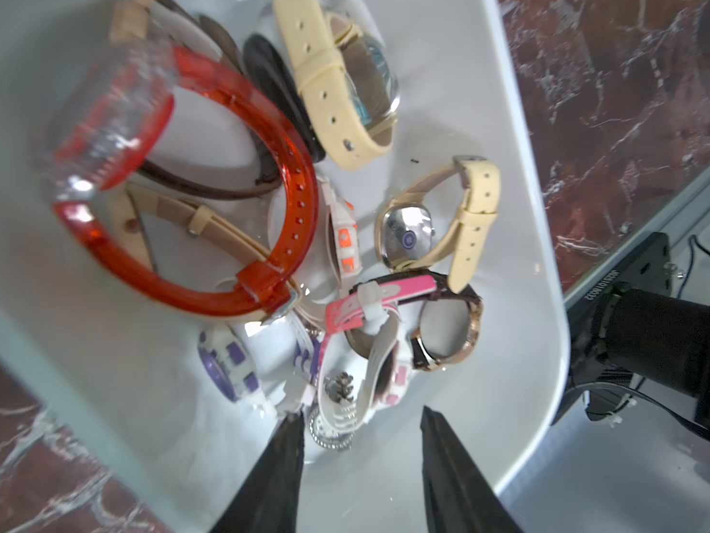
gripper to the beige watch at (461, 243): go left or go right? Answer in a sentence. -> To reach the beige watch at (461, 243), the hand has to go right.
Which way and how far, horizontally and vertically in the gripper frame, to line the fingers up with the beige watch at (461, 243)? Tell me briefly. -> Go 0.041 m right and 0.028 m up.
